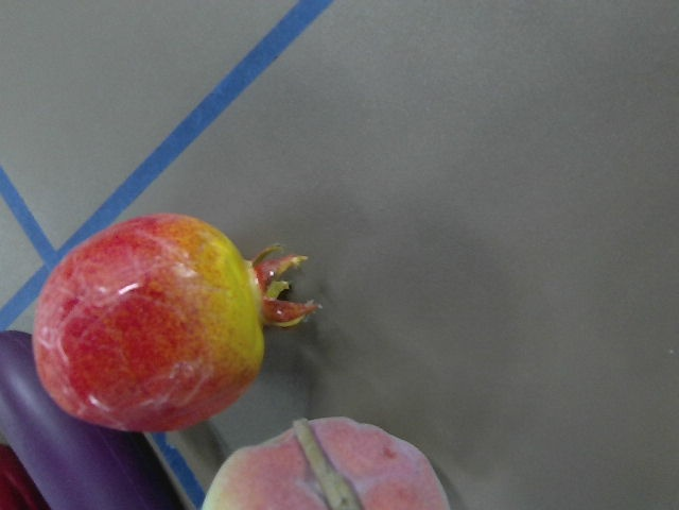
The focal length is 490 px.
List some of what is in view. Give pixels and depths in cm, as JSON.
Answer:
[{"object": "peach", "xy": [350, 472], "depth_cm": 15.3}]

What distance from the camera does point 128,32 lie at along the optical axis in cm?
21.7

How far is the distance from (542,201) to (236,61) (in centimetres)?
13.3

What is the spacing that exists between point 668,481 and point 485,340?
76mm

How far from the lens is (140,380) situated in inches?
5.70

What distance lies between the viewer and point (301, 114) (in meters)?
0.20

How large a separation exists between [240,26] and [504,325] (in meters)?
0.16

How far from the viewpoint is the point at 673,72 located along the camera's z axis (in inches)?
6.08

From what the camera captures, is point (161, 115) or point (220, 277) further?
point (161, 115)

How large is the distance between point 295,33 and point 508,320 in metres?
0.14

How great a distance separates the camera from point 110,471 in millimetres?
210

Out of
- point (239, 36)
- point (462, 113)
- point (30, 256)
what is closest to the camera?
point (462, 113)

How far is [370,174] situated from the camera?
18.8 cm

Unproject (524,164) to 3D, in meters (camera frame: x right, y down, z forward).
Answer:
(0.065, -0.031, 0.171)

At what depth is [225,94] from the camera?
0.673 feet

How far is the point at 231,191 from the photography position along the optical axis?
208 millimetres

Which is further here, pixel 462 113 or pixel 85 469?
pixel 85 469

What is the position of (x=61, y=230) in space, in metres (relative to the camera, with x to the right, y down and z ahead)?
(-0.138, -0.011, 0.241)
